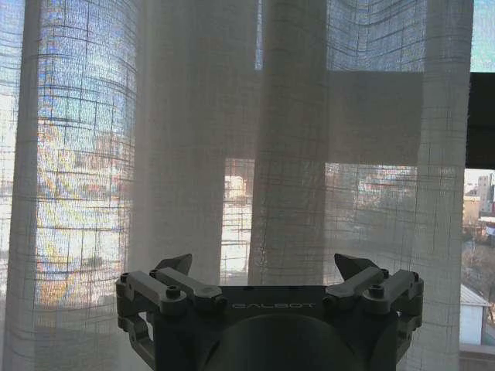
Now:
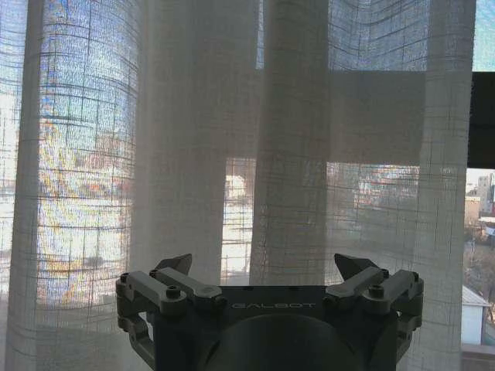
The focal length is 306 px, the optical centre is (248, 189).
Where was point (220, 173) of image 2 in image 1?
[219, 174]
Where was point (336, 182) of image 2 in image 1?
[334, 183]
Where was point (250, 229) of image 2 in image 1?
[249, 230]
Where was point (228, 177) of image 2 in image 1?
[227, 178]
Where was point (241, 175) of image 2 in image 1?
[240, 176]
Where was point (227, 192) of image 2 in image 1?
[226, 193]
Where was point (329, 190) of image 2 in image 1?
[325, 189]
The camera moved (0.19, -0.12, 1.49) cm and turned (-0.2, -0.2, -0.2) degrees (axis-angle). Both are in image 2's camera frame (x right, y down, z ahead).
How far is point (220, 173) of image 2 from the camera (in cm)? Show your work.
Match in image 1: (219, 174)
Lens distortion: small
Without the rotation = (219, 174) rotated by (0.2, 0.2, 0.2) degrees = (220, 173)
Disparity in x = 220 - 220 = 0 px, too small to triangulate
Depth by eye ≈ 32.2 cm
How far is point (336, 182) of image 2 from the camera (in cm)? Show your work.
Match in image 1: (334, 183)
Lens distortion: small
Without the rotation = (334, 183) rotated by (0.2, 0.2, 0.2) degrees = (335, 182)
Disparity in x = 335 - 336 = -1 px, too small to triangulate
Depth by eye ≈ 33.9 cm
